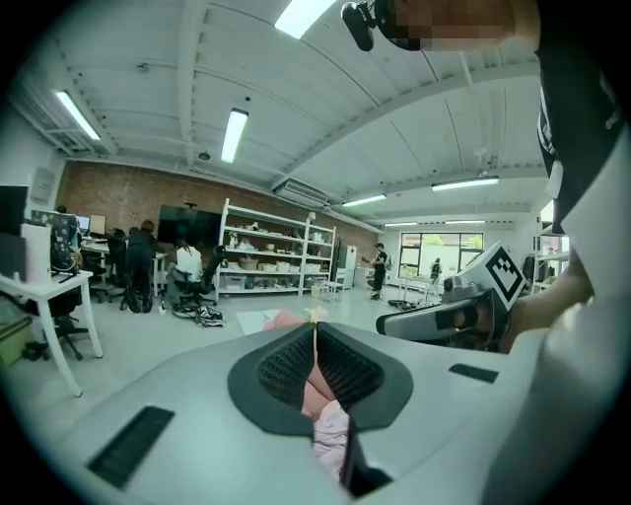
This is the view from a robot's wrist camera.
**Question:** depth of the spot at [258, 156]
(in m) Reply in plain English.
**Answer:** The spot at [258, 156] is at a depth of 2.77 m.

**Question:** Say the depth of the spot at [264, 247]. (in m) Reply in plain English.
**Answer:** From the viewpoint of this photo, the spot at [264, 247] is 4.00 m away.

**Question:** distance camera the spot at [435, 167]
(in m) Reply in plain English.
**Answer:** From the lens, the spot at [435, 167] is about 2.27 m away.

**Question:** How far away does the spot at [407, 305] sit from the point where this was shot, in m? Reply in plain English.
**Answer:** From the lens, the spot at [407, 305] is about 3.55 m away.

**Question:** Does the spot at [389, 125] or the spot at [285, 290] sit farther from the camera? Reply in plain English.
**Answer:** Of the spot at [389, 125] and the spot at [285, 290], the more remote from the camera is the spot at [285, 290].

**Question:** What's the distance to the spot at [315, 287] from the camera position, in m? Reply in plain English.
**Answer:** By my estimate, the spot at [315, 287] is 4.23 m from the camera.

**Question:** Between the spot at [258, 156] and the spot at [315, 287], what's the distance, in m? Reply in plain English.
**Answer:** distance from the spot at [258, 156] to the spot at [315, 287] is roughly 3.64 m

